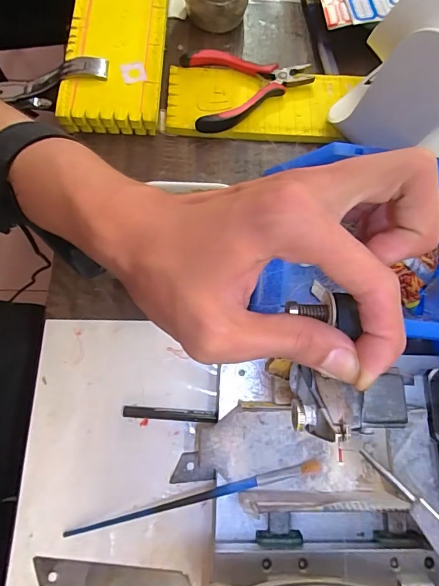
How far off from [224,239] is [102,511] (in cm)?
22.3

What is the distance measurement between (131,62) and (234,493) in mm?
331

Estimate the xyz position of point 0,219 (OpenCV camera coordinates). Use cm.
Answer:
(-12.1, -4.2, 22.1)

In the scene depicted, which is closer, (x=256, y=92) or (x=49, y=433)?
(x=49, y=433)

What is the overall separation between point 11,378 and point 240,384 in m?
0.23

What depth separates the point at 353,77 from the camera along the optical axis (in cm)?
33.4

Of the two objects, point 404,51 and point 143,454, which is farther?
point 143,454

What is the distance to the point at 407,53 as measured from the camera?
209mm

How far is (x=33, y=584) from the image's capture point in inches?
10.77

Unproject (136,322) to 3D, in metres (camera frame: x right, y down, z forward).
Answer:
(-0.061, 0.019, 0.301)

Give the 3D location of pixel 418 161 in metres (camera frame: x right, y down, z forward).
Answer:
(0.069, -0.046, 0.131)

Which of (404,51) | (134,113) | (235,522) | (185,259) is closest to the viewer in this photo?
(185,259)

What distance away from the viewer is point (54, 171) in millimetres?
189

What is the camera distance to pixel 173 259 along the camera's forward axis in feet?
0.50

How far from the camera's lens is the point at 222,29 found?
0.35 metres

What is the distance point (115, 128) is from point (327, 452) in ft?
0.95

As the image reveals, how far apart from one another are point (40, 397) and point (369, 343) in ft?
0.77

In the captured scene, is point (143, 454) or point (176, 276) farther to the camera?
point (143, 454)

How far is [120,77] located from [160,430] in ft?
0.91

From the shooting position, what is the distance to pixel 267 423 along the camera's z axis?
10.69 inches

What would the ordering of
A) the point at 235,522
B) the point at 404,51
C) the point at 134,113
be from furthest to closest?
the point at 134,113 > the point at 235,522 > the point at 404,51

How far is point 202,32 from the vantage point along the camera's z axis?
35.9 centimetres

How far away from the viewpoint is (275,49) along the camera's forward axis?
35.8 cm
